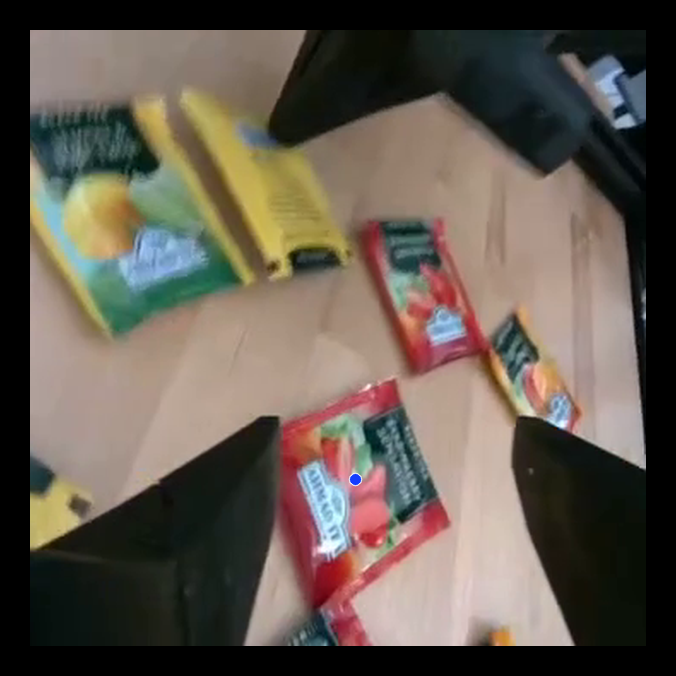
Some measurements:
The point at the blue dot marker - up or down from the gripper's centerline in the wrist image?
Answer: Down
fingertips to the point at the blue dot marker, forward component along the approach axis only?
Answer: 7.9 cm
